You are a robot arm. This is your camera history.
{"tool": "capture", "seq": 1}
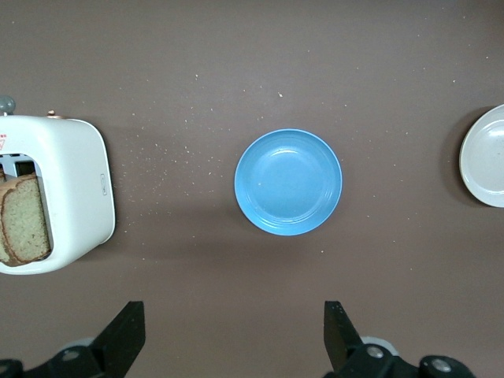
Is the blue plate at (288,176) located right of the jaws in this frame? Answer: yes
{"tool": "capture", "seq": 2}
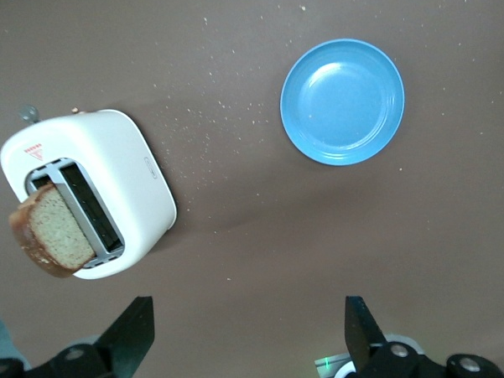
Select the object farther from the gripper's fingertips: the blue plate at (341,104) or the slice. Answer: the blue plate
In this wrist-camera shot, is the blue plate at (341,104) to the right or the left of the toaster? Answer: right
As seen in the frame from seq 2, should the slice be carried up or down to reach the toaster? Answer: up
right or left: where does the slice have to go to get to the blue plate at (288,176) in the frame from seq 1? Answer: right
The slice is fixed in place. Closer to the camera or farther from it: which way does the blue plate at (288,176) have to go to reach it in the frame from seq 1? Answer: closer
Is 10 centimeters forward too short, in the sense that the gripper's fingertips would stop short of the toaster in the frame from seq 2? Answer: yes
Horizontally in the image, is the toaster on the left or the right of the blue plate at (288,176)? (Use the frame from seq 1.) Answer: left
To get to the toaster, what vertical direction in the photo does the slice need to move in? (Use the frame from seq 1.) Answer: up
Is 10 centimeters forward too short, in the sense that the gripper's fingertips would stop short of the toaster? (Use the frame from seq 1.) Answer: yes
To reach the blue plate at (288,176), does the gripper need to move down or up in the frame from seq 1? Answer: up
